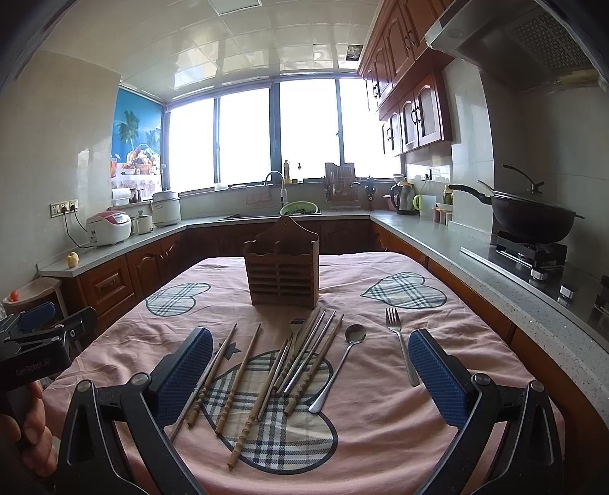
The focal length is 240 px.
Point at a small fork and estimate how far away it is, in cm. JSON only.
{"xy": [296, 328], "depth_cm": 39.8}
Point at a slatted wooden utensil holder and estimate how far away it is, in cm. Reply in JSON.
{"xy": [282, 270], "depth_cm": 45.7}
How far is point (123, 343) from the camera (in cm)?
32.9
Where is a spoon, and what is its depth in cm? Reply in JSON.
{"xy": [343, 362], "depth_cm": 30.9}
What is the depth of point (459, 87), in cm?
72.6
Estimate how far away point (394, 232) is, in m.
1.039
